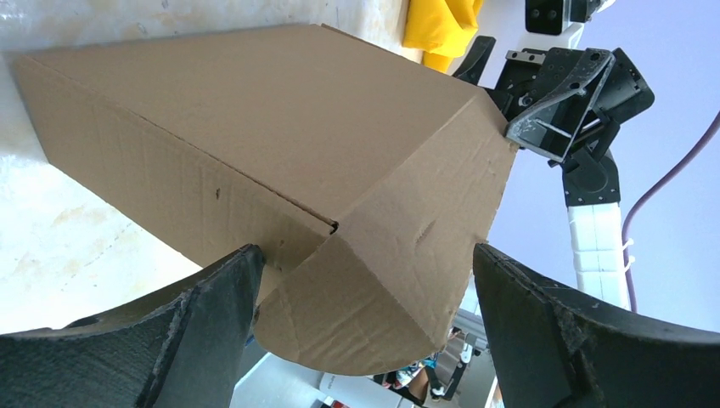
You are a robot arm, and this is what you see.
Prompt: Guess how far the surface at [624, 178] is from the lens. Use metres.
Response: About 0.737 metres.

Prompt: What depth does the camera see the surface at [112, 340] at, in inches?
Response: About 2.5 inches.

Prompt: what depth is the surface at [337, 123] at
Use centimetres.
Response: About 18.2 centimetres.

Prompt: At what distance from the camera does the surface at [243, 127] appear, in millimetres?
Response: About 162 millimetres.

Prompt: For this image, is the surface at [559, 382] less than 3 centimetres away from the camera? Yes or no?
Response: No.

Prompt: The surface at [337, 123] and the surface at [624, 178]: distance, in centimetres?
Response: About 77.4 centimetres.

